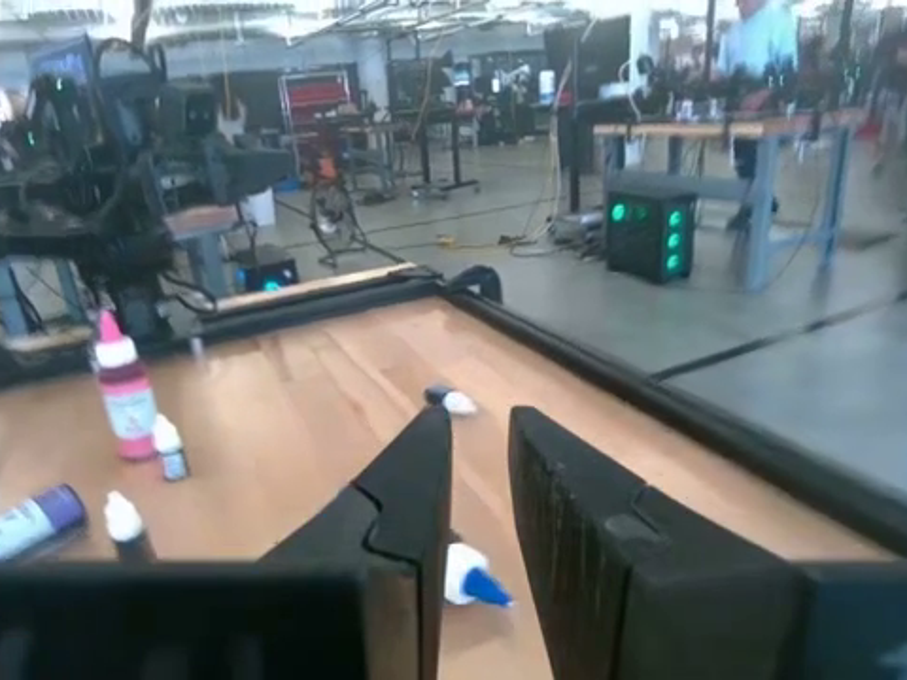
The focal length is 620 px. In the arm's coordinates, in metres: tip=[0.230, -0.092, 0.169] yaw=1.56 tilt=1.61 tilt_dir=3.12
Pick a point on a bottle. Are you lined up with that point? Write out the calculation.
Bottle: at (123, 384)
Going straight down, the gripper lands: below the image
Error right in the image ~ -0.255 m
Error up in the image ~ 0.339 m
Image right, in the arm's axes = (cos(yaw), sin(yaw)) = (cos(1.56), sin(1.56)) = (0.011, 1.000)
Image up, in the arm's axes = (-sin(yaw), cos(yaw)) = (-1.000, 0.011)
Move = error right * image right + error up * image up = -0.255 * (0.011, 1.000) + 0.339 * (-1.000, 0.011) = (-0.342, -0.251) m
Goal = tip + move = (0.230, -0.092) + (-0.342, -0.251) = (-0.112, -0.343) m
Length of the move = sqrt((-0.342)**2 + (-0.251)**2) = 0.424 m
Lined up (within 0.02 m)? 0.424 >= 0.02, so no
